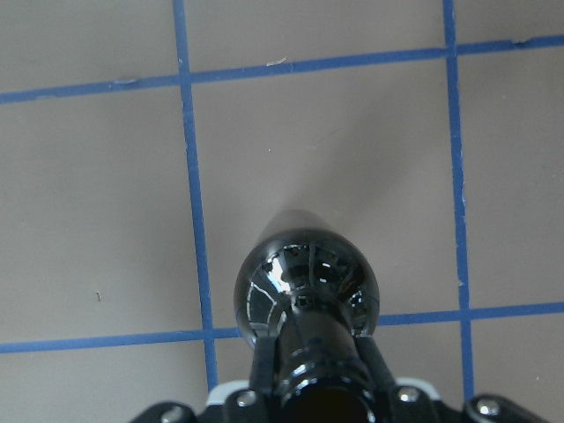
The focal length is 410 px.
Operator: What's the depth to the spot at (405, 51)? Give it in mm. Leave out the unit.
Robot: 364
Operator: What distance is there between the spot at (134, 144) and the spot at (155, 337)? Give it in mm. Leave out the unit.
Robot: 185
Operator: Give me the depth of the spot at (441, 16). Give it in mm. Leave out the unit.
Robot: 360
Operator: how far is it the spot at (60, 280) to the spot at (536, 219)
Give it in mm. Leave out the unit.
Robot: 448
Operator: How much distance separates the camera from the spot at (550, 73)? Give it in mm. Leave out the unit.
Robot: 360
